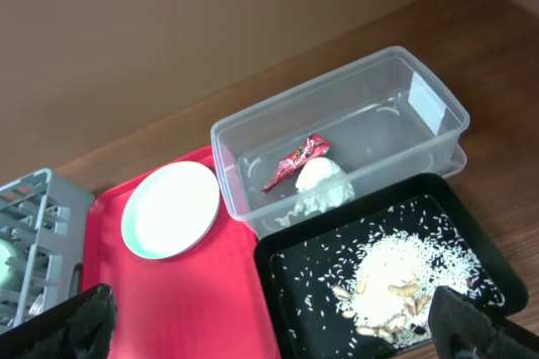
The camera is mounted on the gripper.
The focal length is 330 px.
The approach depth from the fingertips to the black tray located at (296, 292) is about 26.0 centimetres.
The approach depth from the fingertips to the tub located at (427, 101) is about 39.4 centimetres.
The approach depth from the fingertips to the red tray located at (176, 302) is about 28.7 centimetres.
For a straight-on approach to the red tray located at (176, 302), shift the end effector 14.3 centimetres to the left and 28.8 centimetres down.
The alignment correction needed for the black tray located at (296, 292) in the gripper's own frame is 2.9 centimetres to the right and 24.3 centimetres down.
